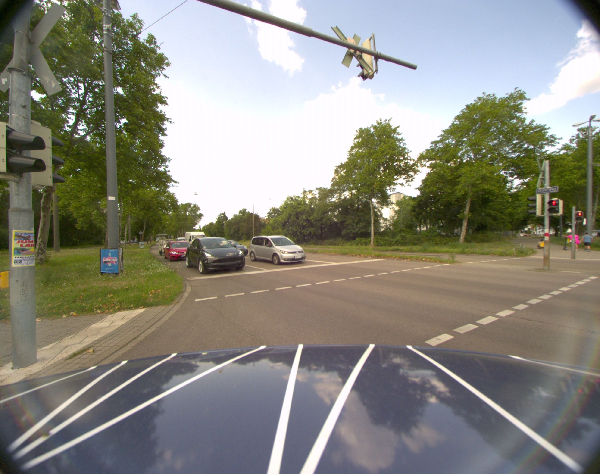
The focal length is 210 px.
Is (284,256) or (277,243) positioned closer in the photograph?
(284,256)

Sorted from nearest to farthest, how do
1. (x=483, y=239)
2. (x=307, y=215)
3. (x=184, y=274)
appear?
(x=184, y=274)
(x=483, y=239)
(x=307, y=215)

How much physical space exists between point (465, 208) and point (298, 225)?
72.6ft

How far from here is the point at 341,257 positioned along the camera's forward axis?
15.5 metres

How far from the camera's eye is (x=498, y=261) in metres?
12.4

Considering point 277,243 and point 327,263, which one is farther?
point 277,243

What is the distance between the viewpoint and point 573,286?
6334 mm

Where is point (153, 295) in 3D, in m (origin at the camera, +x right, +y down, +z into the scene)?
(-3.92, 1.49, 5.61)

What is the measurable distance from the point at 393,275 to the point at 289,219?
2947 cm

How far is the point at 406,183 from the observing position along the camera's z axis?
2448 cm

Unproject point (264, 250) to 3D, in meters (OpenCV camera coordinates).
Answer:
(-2.15, 0.66, 12.28)

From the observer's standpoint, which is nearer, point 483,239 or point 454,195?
point 454,195

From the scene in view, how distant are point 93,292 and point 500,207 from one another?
42739 mm

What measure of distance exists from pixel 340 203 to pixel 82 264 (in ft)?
83.6

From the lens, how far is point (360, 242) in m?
29.0

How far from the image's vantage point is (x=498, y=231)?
29.4m

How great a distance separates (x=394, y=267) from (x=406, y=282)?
3312 mm

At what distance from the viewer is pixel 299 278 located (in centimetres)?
830

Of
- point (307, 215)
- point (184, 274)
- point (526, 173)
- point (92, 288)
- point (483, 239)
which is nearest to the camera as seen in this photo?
point (92, 288)

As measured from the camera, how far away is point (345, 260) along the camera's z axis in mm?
13652

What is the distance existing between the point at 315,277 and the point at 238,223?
230 ft

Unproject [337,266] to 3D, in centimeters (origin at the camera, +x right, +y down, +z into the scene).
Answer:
(192, 142, 1120)

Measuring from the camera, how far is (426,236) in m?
25.8
